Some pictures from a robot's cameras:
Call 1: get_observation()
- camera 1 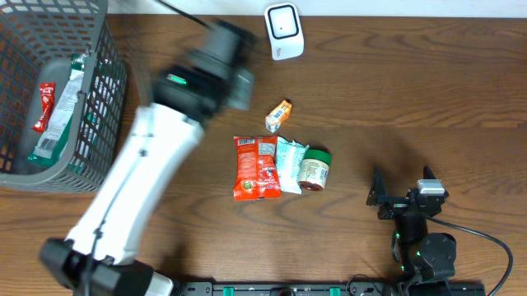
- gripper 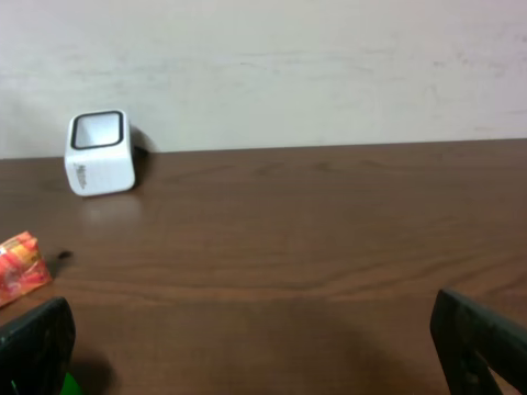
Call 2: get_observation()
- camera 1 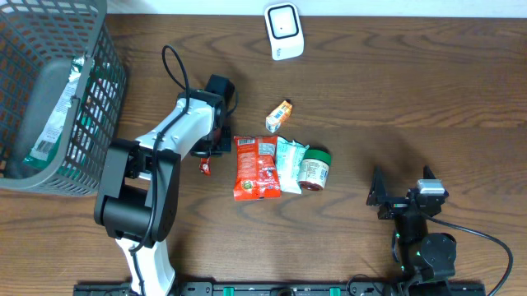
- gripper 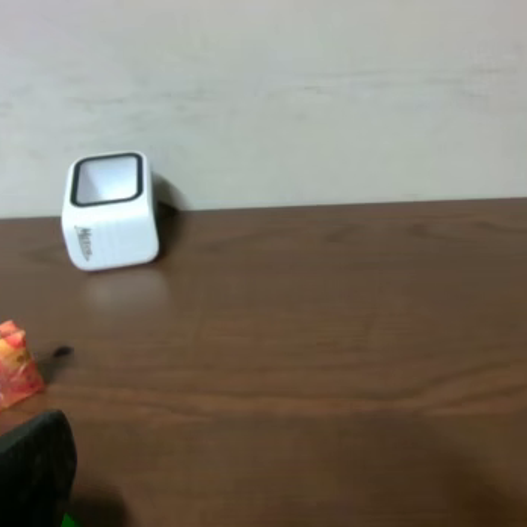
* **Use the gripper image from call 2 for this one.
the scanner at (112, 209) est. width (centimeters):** 9.0
